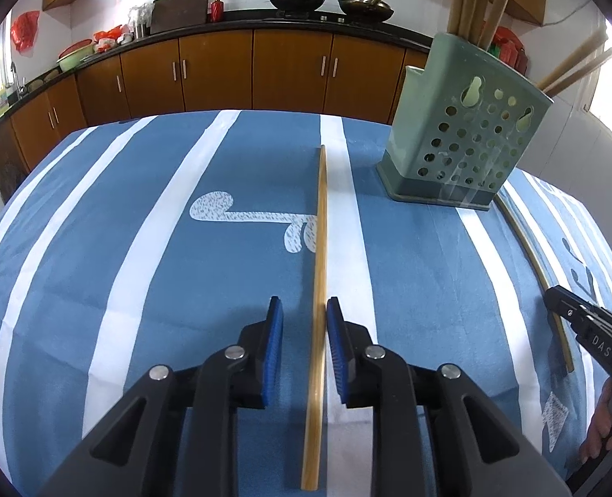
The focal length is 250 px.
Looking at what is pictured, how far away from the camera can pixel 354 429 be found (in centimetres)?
9.4

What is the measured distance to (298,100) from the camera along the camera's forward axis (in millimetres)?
1146

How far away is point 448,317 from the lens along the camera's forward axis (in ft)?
0.445

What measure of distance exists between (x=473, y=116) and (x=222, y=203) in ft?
0.659

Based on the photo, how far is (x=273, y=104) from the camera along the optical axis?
3.787 ft

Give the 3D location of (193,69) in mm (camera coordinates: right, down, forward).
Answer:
(-567, -901, 933)

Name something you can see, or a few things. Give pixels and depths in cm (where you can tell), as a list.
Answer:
- green perforated utensil holder (465,134): 14.8 cm
- small paper scrap (555,415)
- bamboo chopstick (320,240): 16.1 cm

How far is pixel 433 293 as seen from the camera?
14.6 cm

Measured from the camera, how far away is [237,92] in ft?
3.541

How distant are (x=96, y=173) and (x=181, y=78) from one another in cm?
117.8

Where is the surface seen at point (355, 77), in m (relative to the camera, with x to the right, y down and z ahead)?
(0.253, -0.867, 1.044)

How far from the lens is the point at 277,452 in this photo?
8.5cm

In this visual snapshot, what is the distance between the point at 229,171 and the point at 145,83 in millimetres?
1357

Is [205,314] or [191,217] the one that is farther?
[191,217]

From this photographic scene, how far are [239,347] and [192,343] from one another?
0.173ft

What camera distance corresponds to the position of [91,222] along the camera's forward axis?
0.153 metres

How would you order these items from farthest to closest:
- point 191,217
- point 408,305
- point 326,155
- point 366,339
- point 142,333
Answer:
point 326,155
point 191,217
point 408,305
point 142,333
point 366,339

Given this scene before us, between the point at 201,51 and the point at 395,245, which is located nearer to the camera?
the point at 395,245
